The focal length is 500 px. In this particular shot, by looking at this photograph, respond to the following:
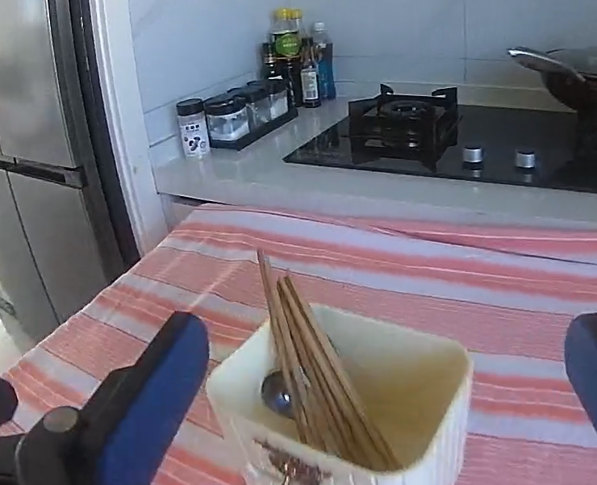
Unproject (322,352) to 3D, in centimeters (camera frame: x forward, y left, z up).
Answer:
(38.4, -1.7, -8.6)

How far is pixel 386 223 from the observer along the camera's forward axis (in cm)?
70.5

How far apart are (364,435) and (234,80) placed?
0.928 m

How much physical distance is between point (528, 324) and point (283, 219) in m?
0.402

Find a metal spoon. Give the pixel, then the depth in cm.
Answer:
(277, 393), 38.6 cm

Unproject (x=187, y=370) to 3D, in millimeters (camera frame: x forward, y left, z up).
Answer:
(117, 28, -31)

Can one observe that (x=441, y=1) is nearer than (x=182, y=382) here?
No

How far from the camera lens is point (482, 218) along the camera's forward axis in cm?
64.2

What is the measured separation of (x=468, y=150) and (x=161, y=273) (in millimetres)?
516

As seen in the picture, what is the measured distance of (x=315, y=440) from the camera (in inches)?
14.63

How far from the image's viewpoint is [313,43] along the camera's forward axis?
1167 mm

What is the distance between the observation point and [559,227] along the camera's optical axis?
590 mm

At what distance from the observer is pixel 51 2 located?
80.6cm

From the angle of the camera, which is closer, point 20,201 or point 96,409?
point 96,409

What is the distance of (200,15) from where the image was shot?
96.7cm

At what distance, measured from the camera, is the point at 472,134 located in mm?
901

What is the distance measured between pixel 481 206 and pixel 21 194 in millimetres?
1172
